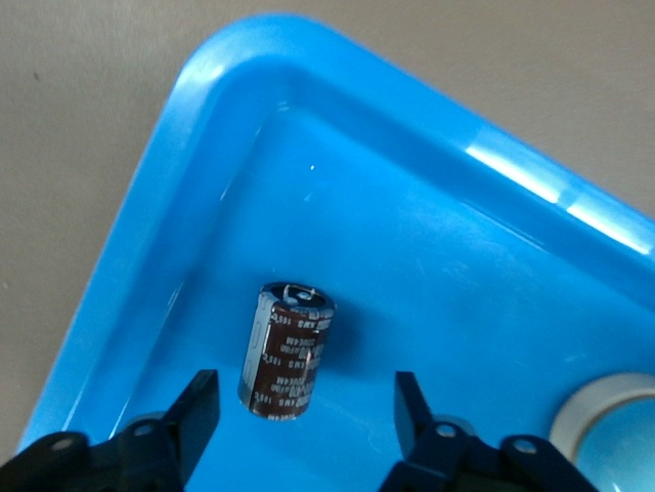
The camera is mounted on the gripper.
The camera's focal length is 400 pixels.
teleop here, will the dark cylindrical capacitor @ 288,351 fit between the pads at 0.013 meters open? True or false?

False

